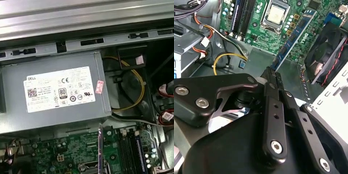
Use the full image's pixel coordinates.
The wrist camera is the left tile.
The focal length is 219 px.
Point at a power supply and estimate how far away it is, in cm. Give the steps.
Location: (51, 93)
Endpoints: (4, 99), (105, 85)
Span in the image = √((105 - 4)² + (99 - 85)²) = 102 px
Real span ≈ 11.7 cm
Depth = focal length · real span / span in the image = 219 · 11.7 / 102 = 25.1 cm
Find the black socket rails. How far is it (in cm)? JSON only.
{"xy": [129, 156], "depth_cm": 37.7}
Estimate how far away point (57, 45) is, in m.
0.25
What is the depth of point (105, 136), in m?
0.39
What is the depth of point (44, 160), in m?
0.38
